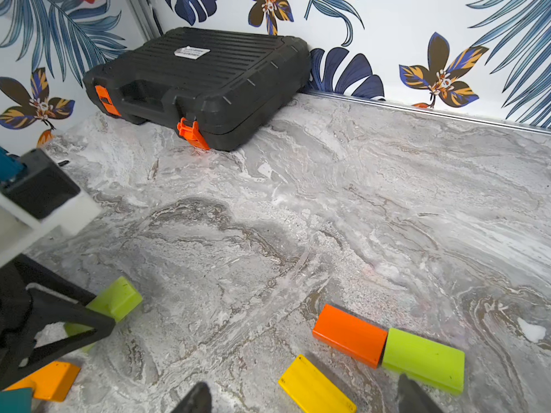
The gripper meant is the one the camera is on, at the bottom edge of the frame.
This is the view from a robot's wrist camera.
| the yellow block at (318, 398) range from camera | 0.215 metres |
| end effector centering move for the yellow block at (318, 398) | right 0.007 metres; down 0.111 metres |
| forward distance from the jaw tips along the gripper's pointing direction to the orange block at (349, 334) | 0.120 metres |
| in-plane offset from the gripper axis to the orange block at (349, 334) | right 0.036 metres; down 0.088 metres |
